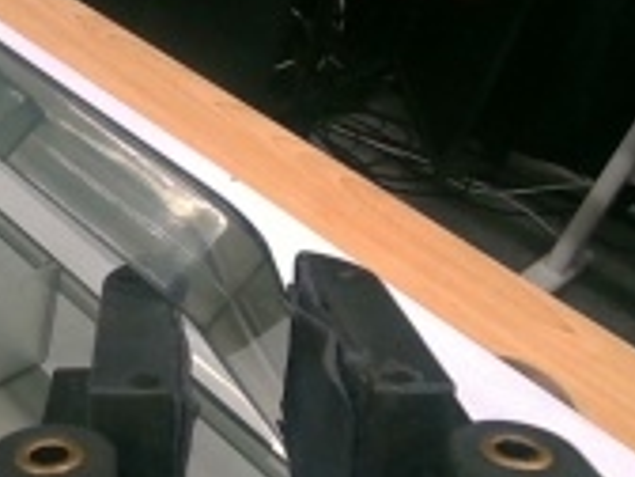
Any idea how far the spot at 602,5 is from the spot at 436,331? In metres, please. Roughly 1.40 metres
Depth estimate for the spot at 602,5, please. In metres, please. Roughly 1.60 metres
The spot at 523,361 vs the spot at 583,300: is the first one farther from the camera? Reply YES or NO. NO
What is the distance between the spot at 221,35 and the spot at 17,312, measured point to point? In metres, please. Roughly 1.46 metres
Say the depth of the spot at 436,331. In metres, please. Roughly 0.34 metres
